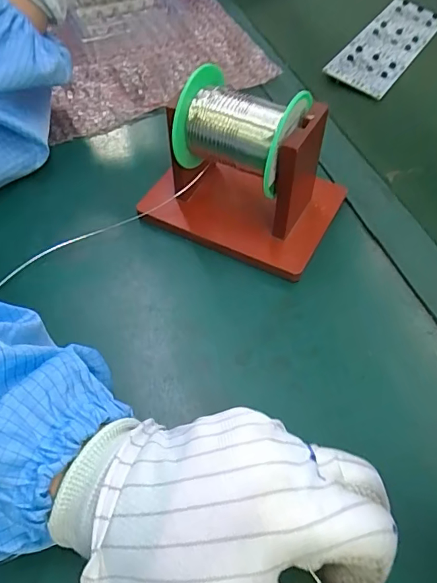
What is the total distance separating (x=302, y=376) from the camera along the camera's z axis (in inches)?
11.66

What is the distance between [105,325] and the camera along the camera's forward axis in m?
0.312

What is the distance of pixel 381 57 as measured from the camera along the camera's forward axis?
0.524 meters

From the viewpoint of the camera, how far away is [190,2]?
22.71 inches

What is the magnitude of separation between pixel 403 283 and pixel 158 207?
189mm

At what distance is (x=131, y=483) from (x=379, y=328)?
0.654 ft

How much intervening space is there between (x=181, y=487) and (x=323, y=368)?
0.490ft

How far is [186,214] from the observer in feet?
1.232

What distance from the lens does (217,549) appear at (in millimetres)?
159

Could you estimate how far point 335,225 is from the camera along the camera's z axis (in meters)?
0.366

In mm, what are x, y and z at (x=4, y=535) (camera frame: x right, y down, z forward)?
(-94, 107, 203)

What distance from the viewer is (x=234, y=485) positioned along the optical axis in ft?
0.554

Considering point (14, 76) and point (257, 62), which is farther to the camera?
point (257, 62)

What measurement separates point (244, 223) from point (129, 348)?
152mm

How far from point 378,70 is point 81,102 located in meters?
0.309

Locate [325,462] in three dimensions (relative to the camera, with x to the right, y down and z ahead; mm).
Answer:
(42, 68, 184)

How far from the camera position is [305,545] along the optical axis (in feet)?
0.522

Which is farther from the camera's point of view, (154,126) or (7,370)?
(154,126)

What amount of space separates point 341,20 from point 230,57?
297mm

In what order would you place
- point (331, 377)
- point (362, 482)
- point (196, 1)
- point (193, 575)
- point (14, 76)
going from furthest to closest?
point (196, 1)
point (14, 76)
point (331, 377)
point (362, 482)
point (193, 575)

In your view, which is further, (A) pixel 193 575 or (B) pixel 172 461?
(B) pixel 172 461

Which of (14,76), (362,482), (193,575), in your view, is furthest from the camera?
(14,76)

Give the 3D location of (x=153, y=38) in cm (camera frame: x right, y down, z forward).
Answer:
(-7.1, -27.6, 53.0)
